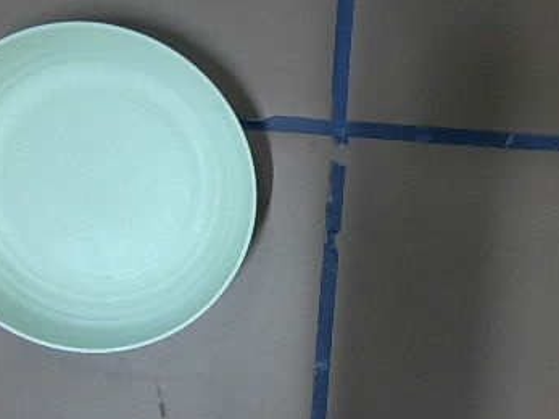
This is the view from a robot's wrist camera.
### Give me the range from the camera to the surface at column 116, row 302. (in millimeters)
485 mm

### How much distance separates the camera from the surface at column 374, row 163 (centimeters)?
46.8 cm

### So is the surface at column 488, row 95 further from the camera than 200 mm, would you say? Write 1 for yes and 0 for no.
1

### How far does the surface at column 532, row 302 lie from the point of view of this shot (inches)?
18.9 in

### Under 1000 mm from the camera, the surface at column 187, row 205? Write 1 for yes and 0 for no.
1

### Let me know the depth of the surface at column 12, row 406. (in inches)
20.5 in

